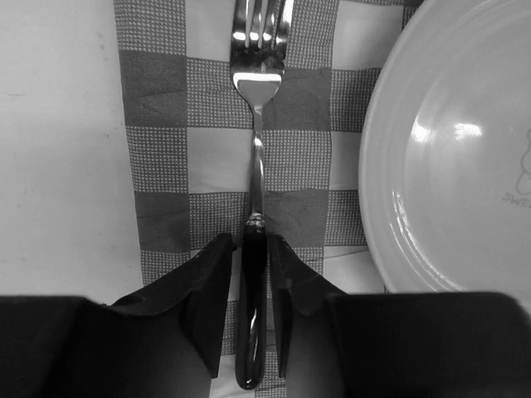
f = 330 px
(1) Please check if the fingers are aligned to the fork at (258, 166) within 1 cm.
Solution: no
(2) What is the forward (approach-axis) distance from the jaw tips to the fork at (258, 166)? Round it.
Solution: Approx. 2 cm.
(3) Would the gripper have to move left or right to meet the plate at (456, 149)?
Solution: Right.
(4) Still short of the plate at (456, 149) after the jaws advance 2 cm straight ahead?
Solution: yes
